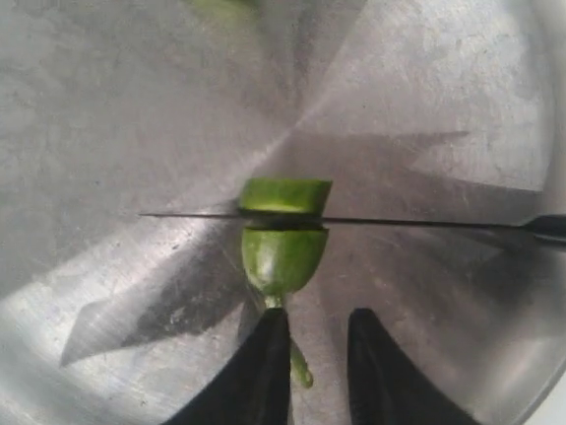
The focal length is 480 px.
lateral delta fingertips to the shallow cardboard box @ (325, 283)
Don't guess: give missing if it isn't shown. missing
